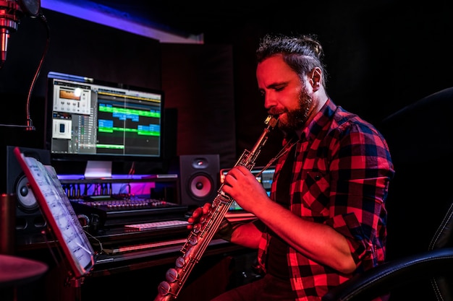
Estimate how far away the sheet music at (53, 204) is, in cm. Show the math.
Endpoints: (16, 146), (80, 277)
Physical span ≈ 41.5 cm
Span in the image = √((80 − 16)² + (277 − 146)²) = 146 px
Focal length ≈ 380 px
Depth = focal length × physical span ÷ span in the image = 380 × 41.5 ÷ 146 = 108.0 cm
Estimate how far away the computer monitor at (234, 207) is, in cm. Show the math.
Endpoints: (219, 177), (273, 177)
Physical span ≈ 33.1 cm
Span in the image = 273 − 219 = 54 px
Depth = focal length × physical span ÷ span in the image = 380 × 33.1 ÷ 54 = 232.9 cm
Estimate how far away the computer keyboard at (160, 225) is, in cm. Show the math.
Endpoints: (127, 228), (188, 222)
Physical span ≈ 27.8 cm
Span in the image = √((188 − 127)² + (228 − 222)²) = 61 px
Depth = focal length × physical span ÷ span in the image = 380 × 27.8 ÷ 61 = 173.2 cm
